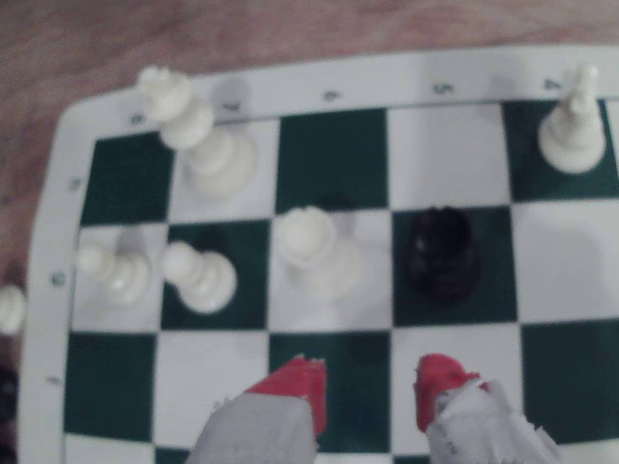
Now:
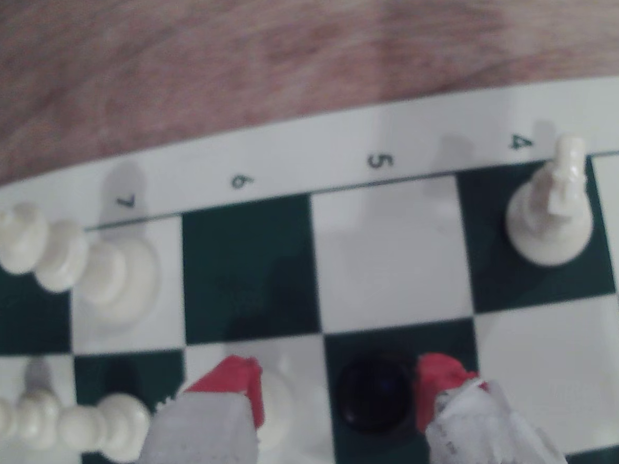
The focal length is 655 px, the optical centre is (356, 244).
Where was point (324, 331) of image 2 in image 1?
[392, 208]
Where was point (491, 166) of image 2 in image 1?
[528, 100]
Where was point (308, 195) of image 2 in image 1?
[386, 109]
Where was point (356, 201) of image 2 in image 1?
[423, 116]
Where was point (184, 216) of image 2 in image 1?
[282, 119]
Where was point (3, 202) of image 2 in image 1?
[113, 104]
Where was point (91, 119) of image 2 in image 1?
[204, 45]
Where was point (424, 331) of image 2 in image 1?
[471, 213]
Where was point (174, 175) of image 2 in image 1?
[276, 89]
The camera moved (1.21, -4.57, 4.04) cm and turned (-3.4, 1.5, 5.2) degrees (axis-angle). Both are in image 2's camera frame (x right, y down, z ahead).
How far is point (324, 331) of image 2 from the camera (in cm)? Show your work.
Match in image 1: (392, 208)
Lens distortion: small
With the camera's turn undone = (392, 208) rotated by (3.4, -1.5, -5.2) degrees = (370, 167)
Shift in y = 167 − 331 = -164 px
Pixels from centre = 167 − 244 = -77 px
Depth = (focal length × move down − pixels from centre × move ahead) / shift = (655 × (-4.57) − (-77) × 4.04) / (-164) = (-2993.35 − (-311.08)) / (-164) = -2682.27 / (-164) = 16.4 cm
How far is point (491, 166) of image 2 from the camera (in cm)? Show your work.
Match in image 1: (528, 100)
Lens distortion: too large to triangulate
Depth by eye ≈ 16.6 cm
